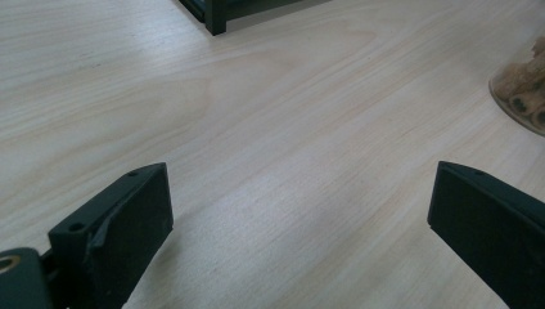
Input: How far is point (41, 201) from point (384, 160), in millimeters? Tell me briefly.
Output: The straight-line distance between point (41, 201) and point (384, 160) is 152 mm.
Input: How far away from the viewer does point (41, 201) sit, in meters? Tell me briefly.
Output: Point (41, 201) has a depth from the camera of 0.106 m.
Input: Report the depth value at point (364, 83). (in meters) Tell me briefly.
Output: The camera is separated from point (364, 83) by 0.175 m.
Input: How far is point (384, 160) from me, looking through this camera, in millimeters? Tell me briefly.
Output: The z-distance from the camera to point (384, 160) is 143 mm.
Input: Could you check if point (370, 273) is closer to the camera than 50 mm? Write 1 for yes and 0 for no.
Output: 0
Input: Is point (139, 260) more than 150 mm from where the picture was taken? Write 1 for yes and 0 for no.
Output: 0
